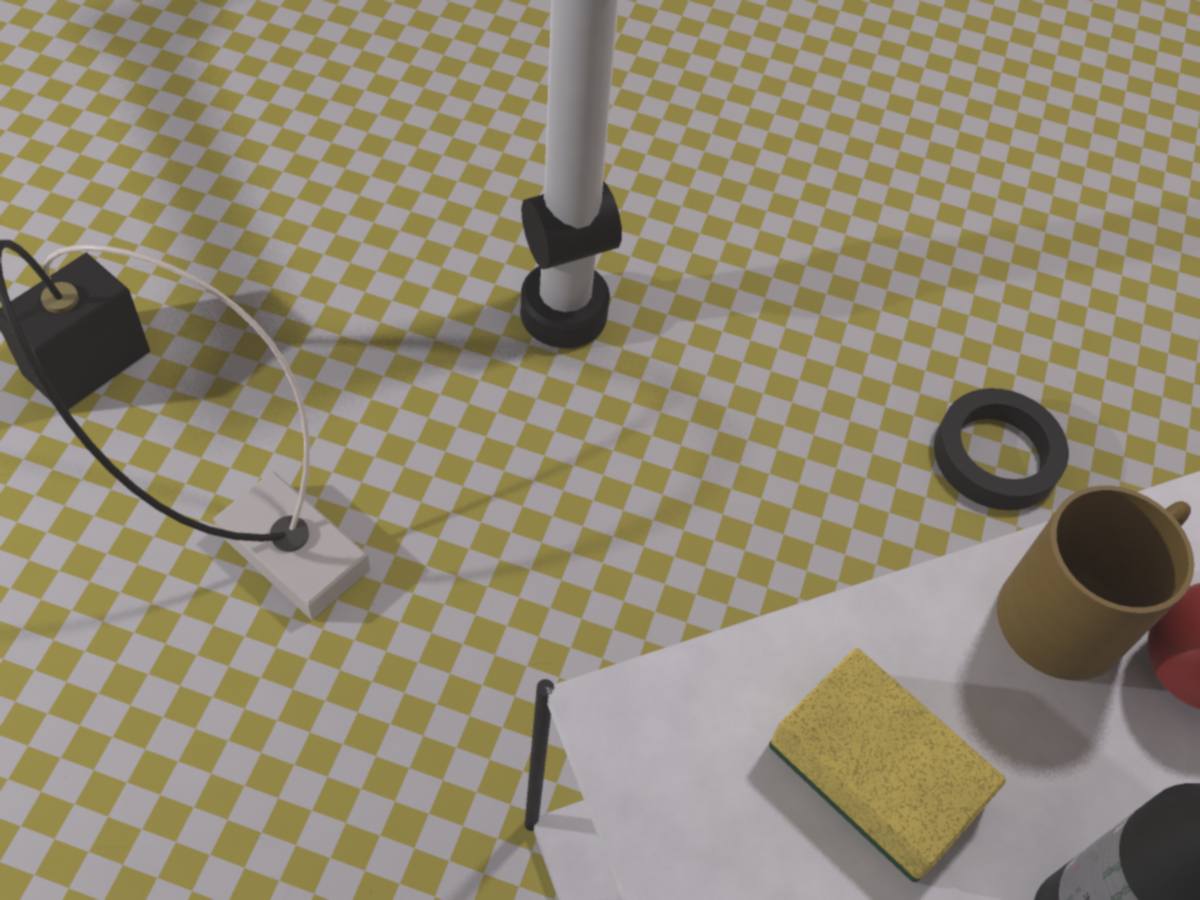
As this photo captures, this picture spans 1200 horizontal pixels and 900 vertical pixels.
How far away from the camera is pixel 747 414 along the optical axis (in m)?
1.17

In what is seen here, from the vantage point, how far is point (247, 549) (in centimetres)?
103.6

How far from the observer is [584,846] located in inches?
37.28

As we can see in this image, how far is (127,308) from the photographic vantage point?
110.0 cm

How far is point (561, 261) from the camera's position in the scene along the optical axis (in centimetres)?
109.9

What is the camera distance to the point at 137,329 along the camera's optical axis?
3.695 ft

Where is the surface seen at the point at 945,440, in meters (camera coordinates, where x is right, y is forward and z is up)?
(0.292, 1.143, 0.008)

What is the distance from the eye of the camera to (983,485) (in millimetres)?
1121

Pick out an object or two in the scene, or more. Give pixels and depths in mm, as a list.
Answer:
- mug (1110,564): 796 mm

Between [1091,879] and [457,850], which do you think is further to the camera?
[457,850]

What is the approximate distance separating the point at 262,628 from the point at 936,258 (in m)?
0.71

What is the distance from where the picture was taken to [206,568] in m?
1.05

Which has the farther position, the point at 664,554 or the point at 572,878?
the point at 664,554

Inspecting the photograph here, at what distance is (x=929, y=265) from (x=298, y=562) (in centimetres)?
65.0

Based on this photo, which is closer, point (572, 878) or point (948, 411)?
point (572, 878)

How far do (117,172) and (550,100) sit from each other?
1.634 feet

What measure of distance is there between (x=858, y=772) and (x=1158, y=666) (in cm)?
19.0

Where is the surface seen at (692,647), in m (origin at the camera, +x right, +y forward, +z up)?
(0.053, 0.773, -0.113)
